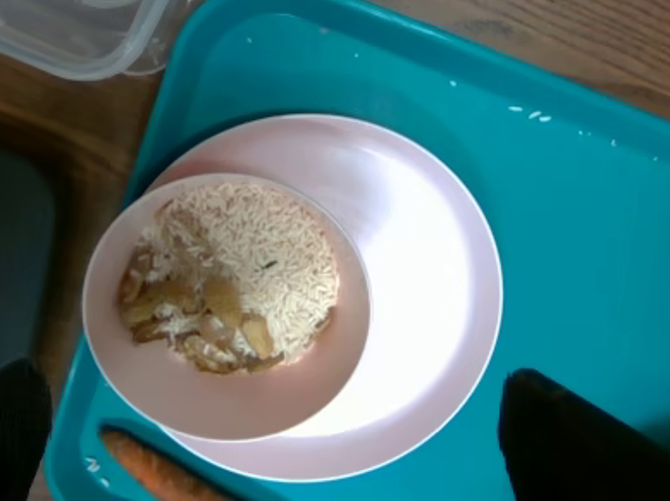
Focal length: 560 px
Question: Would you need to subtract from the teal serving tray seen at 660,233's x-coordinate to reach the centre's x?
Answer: yes

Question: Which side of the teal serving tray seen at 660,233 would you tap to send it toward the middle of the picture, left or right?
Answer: right

